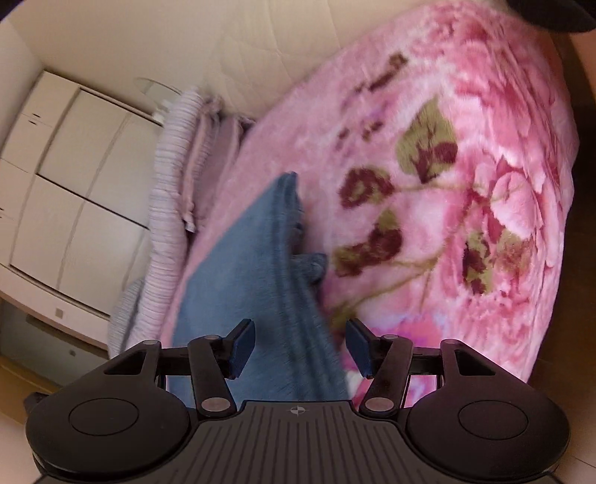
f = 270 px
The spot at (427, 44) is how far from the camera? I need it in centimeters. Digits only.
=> 19.9
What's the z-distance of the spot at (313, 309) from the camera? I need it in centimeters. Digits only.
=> 17.6
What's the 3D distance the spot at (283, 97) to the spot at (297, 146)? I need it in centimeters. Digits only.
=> 37.5
